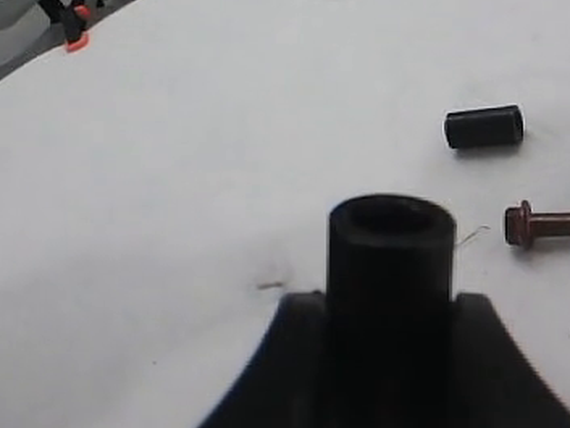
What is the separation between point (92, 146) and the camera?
50.2 centimetres

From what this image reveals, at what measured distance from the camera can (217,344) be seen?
354 mm

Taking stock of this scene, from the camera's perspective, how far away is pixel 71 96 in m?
0.56

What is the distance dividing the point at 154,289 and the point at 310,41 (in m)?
0.18

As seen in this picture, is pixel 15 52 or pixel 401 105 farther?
pixel 15 52

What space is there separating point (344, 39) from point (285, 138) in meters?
0.08

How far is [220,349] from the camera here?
1.153ft

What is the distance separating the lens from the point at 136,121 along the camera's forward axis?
1.641 feet

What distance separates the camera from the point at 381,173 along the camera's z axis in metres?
0.38

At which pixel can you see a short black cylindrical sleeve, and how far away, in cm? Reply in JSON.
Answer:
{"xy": [388, 335], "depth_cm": 10.7}

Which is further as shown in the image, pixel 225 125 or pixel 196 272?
pixel 225 125

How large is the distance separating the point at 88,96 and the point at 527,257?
340 millimetres

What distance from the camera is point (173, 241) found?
0.41 metres

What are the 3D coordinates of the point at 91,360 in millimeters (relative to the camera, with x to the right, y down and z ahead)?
(-86, 65, 380)

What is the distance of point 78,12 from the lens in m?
0.63

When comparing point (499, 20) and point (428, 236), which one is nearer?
point (428, 236)

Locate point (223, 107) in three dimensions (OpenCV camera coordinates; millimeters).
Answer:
(-36, -63, 472)

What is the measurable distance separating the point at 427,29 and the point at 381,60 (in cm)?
3.2
